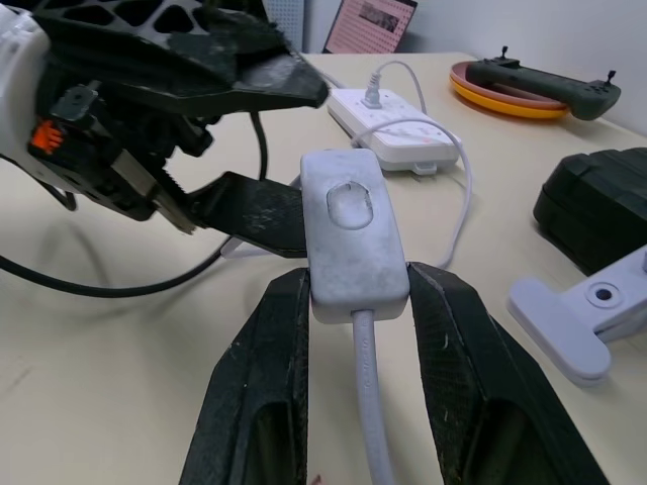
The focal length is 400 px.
As far as I can tell, the switch at [354, 237] is 10.3 cm from the camera.
As far as I can tell, point [145, 289] is 24.3 cm from the camera.
As far as I can tell, point [79, 282] is 24.5 cm from the camera.
As far as I can tell, point [297, 321] is 7.4 cm from the camera.
As far as I can tell, point [153, 194] is 14.8 cm from the camera.
As far as I can tell, point [47, 150] is 12.1 cm from the camera.
The distance from the camera to point [311, 204] is 10.9 cm.
The distance from the camera to point [139, 336] is 22.2 cm.
